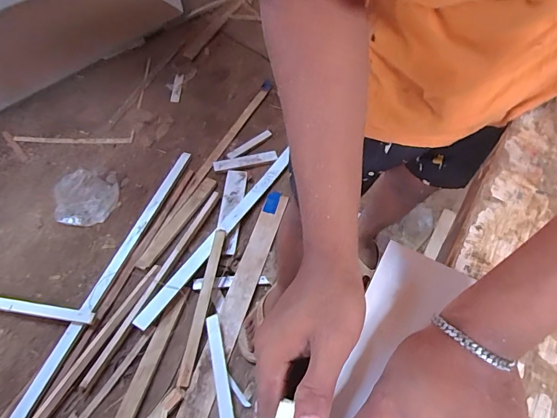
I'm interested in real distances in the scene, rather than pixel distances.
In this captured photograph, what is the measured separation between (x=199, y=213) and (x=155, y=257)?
196mm

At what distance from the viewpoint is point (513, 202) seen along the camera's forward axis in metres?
0.37

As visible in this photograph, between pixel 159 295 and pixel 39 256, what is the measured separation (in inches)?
15.17

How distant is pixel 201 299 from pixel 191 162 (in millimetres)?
531

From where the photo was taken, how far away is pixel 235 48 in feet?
5.88

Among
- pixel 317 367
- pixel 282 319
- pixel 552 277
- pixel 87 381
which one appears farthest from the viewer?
pixel 87 381

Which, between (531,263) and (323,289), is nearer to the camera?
(531,263)

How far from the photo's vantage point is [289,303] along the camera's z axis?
276 mm

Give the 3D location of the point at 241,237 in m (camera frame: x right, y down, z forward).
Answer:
(-0.112, 0.092, 1.233)

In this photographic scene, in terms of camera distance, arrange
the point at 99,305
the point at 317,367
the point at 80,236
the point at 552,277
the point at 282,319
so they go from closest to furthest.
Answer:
the point at 552,277, the point at 317,367, the point at 282,319, the point at 99,305, the point at 80,236

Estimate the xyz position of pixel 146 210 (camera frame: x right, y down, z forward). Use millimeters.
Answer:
(-419, 6, 1277)

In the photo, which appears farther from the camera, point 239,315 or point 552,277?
point 239,315

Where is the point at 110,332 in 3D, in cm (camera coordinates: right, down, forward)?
(-44.0, 32.8, 106.2)

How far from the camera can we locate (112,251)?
1.20 meters

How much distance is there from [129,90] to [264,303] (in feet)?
3.50

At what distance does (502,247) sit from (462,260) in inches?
1.73

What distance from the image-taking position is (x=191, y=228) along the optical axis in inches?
48.97

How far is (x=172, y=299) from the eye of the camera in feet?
3.64

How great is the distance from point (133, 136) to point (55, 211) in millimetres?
381

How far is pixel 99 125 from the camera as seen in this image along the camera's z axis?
1.46 meters

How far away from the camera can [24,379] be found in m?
1.01

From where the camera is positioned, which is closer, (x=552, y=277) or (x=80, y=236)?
(x=552, y=277)

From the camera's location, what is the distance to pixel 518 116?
17.18 inches
